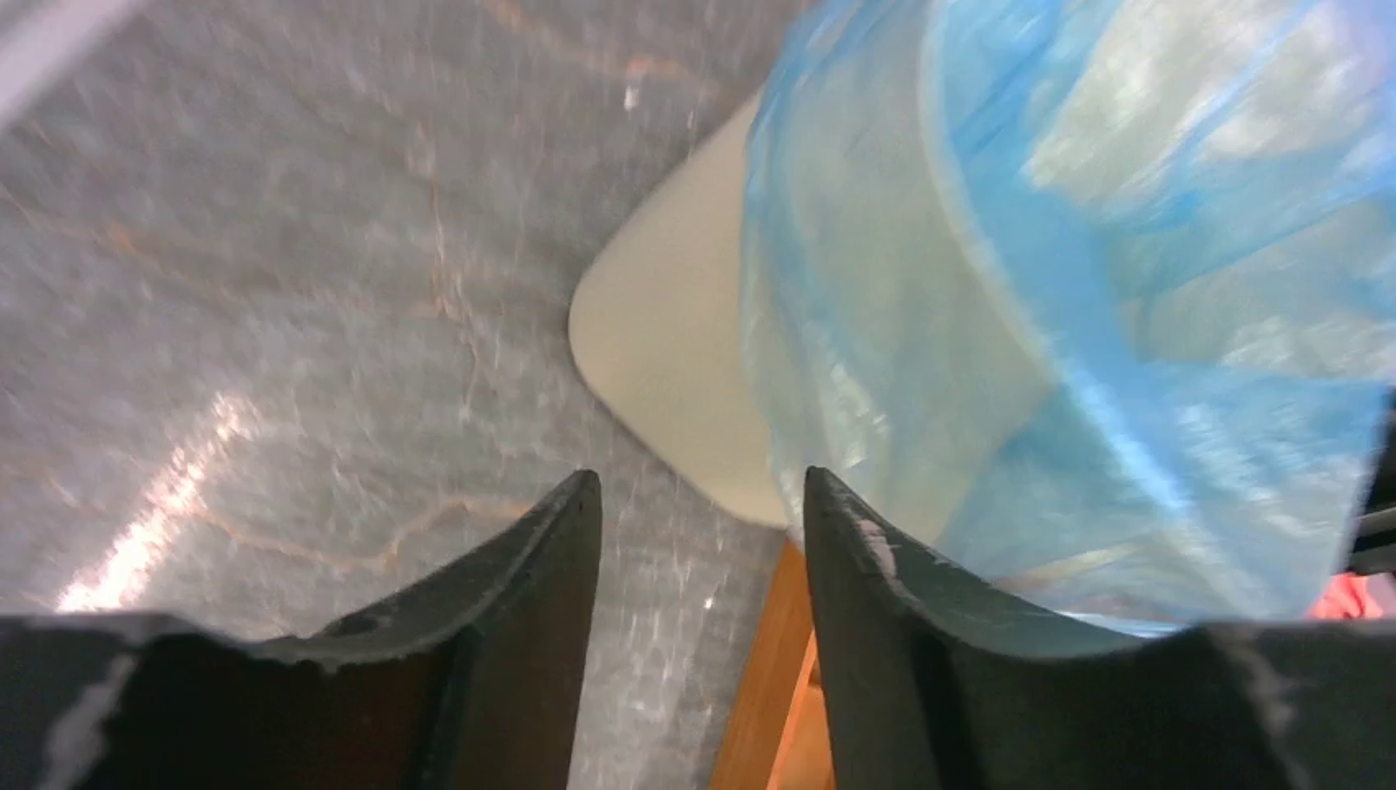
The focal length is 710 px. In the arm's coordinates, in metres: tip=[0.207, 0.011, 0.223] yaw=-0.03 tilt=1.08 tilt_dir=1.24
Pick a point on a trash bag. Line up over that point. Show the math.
Trash bag: pixel (942, 280)
Going straight down, the gripper lands at: (474, 483)
Offset right in the picture ≈ 0.044 m
Offset up in the picture ≈ 0.043 m
Picture right, in the arm's axes = (cos(yaw), sin(yaw)) = (cos(-0.03), sin(-0.03)) = (1.000, -0.030)
Picture up, in the arm's axes = (-sin(yaw), cos(yaw)) = (0.030, 1.000)
Move = offset right × picture right + offset up × picture up = 0.044 × (1.000, -0.030) + 0.043 × (0.030, 1.000) = (0.045, 0.042) m
Target = tip + move = (0.207, 0.011) + (0.045, 0.042) = (0.252, 0.053) m
Length of the move = √(0.045² + 0.042²) = 0.062 m
Lined up to begin with (within 0.02 m)? 0.062 ≥ 0.02, so no
